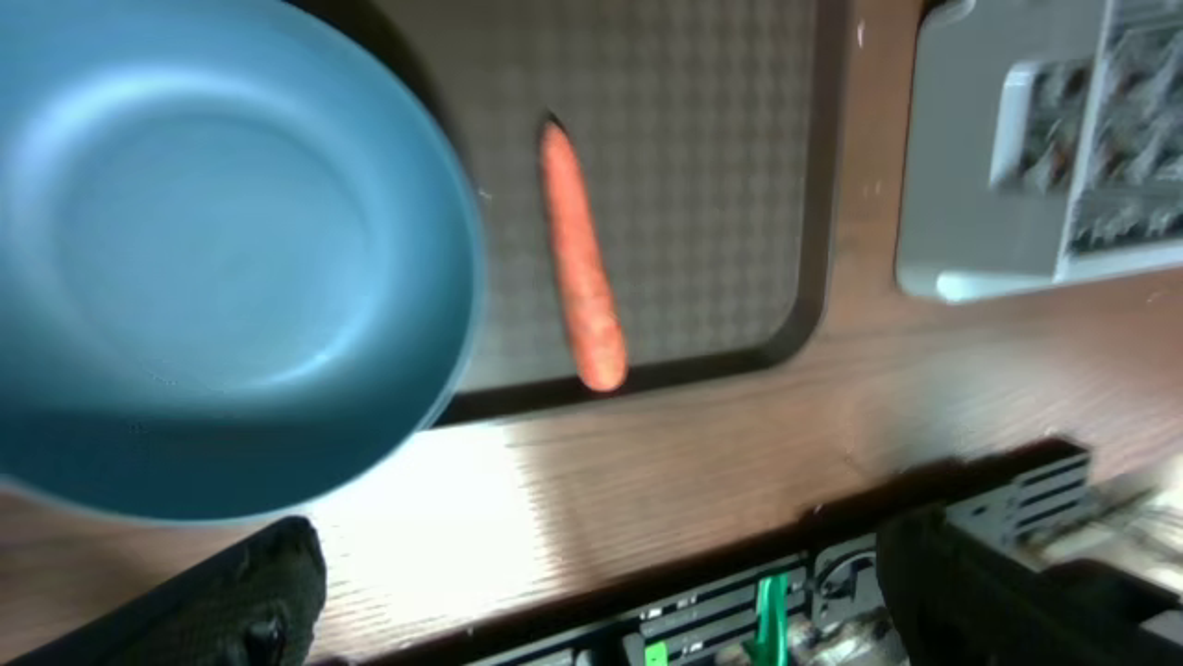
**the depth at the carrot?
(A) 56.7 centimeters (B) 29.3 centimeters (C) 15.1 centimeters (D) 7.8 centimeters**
(B)

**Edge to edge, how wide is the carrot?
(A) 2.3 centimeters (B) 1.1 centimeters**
(A)

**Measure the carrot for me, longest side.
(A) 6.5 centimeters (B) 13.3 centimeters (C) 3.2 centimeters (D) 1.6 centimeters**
(B)

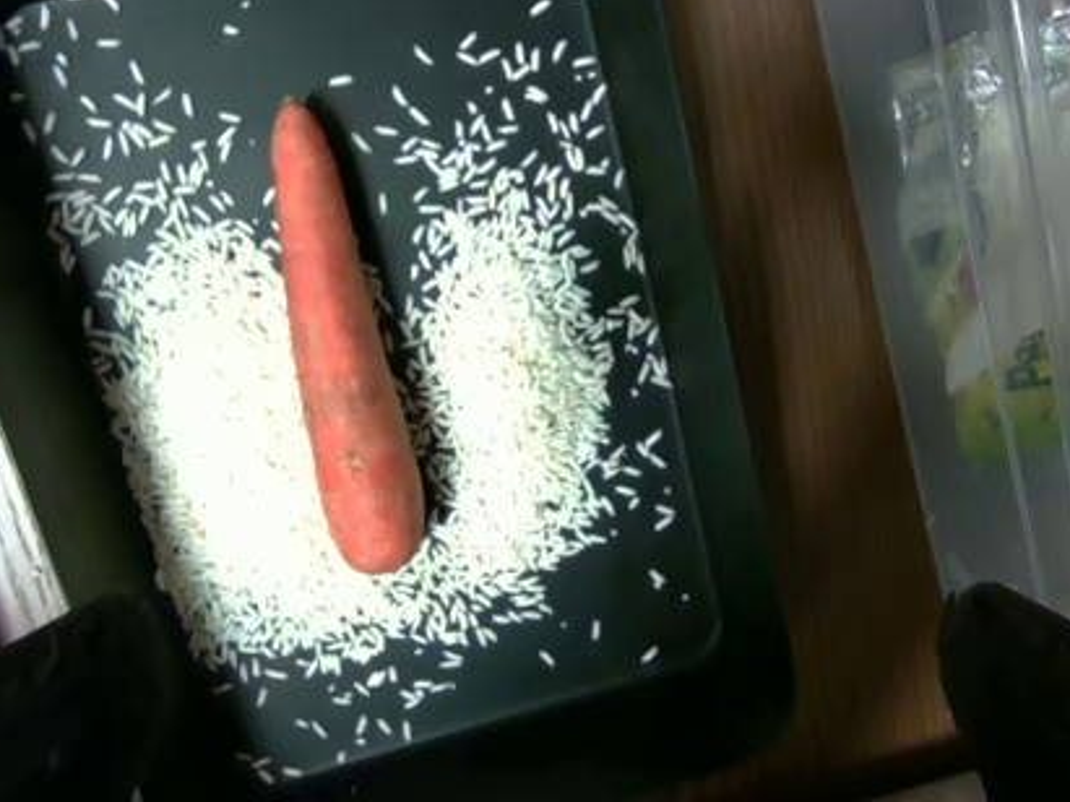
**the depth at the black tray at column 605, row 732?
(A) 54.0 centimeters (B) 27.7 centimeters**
(B)

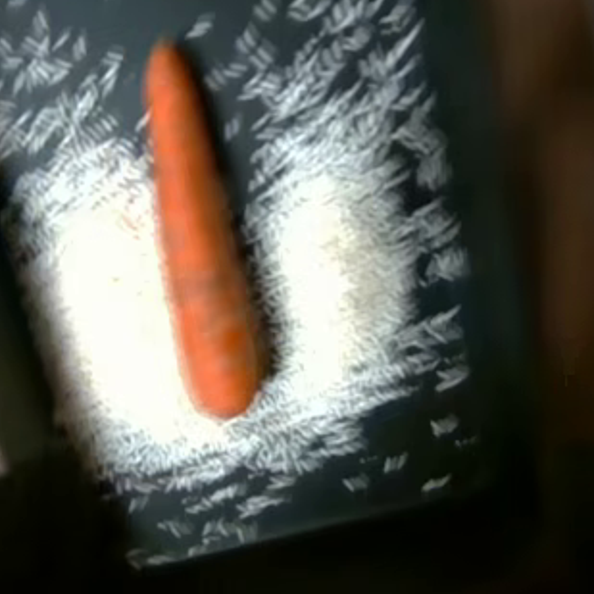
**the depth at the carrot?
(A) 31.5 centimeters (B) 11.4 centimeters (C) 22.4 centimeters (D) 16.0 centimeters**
(C)

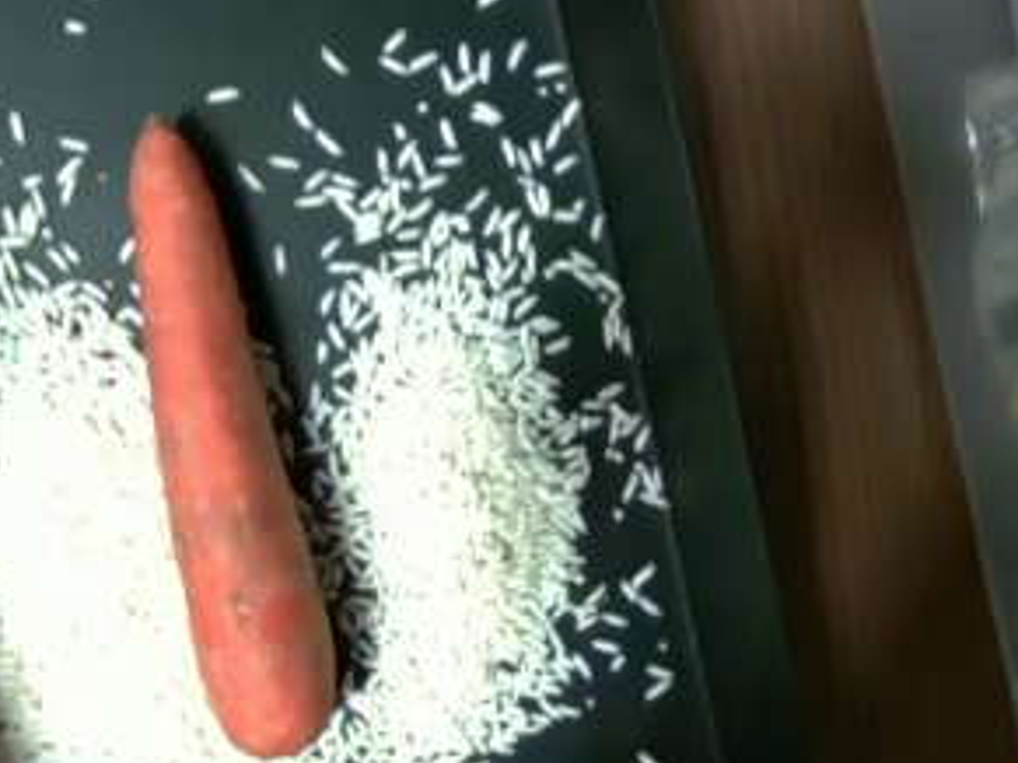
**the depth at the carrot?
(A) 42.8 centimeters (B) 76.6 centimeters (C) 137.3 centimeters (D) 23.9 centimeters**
(D)

